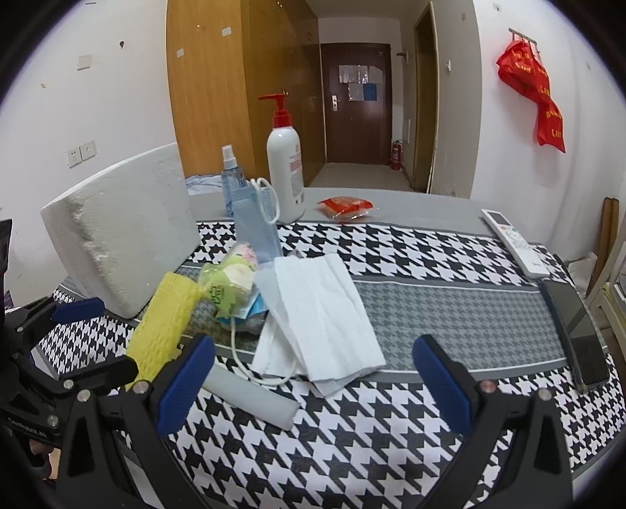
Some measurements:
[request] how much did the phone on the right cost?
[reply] i can't tell what the phone cost from a photo.
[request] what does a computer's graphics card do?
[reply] it handles drawing images and video so they can be shown on the screen.
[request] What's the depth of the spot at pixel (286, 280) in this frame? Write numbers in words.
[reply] twenty centimetres
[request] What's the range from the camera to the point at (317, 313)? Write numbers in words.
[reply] nineteen centimetres
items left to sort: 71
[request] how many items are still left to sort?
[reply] 71 items
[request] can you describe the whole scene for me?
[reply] a table with a black and white houndstooth cover has a cluster of things on it, including a yellow spongy-looking item, some white cloth or tissue, bottles and a big white foam-like block. dark gripper arms with blue pads reach in from the bottom and left. behind the table, a hallway leads to a closed brown door.
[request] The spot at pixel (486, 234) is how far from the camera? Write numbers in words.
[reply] thirty-two centimetres
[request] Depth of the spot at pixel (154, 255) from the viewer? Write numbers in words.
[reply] twenty-five centimetres
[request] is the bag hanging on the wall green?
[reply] no, it's red.
